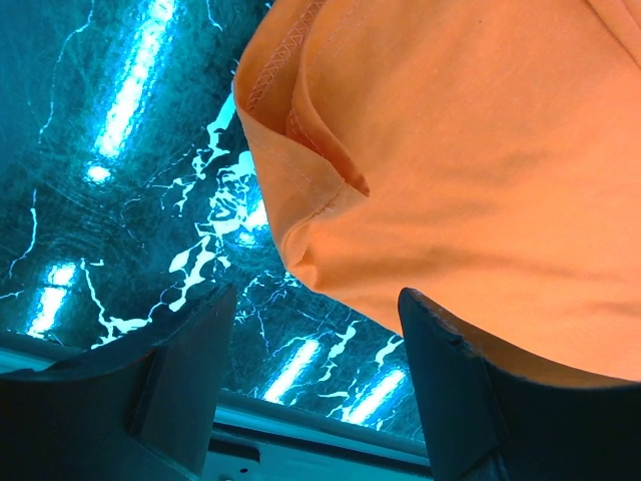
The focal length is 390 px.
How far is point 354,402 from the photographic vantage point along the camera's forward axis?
0.290 m

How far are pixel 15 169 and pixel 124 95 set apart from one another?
6.0cm

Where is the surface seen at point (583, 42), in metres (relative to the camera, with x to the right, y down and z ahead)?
(0.117, -0.090, 0.172)

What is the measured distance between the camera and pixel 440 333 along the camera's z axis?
0.101 metres

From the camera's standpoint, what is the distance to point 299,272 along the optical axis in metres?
0.202

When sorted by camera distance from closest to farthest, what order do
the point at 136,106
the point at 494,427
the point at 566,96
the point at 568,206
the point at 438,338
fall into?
the point at 494,427 < the point at 438,338 < the point at 136,106 < the point at 566,96 < the point at 568,206

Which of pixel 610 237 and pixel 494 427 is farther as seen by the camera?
pixel 610 237

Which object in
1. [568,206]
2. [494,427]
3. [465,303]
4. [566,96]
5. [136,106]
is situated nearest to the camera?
[494,427]

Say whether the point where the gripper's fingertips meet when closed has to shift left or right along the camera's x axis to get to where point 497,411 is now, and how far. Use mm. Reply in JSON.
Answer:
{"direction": "right", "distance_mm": 33}

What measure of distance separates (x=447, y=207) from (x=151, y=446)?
0.175 m

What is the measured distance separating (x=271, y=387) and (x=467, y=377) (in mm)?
209

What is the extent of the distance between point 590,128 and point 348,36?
0.133 m

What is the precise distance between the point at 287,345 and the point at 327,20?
0.181 meters

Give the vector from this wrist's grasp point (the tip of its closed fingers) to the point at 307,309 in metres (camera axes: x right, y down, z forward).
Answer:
(-0.006, 0.020, 0.085)

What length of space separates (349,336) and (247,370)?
0.230 ft

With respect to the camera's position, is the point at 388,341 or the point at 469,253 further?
the point at 388,341

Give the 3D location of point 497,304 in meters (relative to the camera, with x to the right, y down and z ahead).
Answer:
(0.112, 0.038, 0.249)

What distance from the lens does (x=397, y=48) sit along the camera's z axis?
0.162 meters

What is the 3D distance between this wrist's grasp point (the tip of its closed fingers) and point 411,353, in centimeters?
4.0

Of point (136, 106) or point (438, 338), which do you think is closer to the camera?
point (438, 338)

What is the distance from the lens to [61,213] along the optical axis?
18.1 centimetres

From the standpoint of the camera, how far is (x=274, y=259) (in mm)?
212

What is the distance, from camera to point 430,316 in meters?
0.111

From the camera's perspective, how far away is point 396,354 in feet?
0.878

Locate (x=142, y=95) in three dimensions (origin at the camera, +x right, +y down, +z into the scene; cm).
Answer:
(-7.4, -6.1, 15.9)

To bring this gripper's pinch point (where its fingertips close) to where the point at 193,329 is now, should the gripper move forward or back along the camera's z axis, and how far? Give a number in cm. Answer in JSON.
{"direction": "back", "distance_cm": 4.8}

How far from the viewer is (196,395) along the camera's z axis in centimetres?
10.4
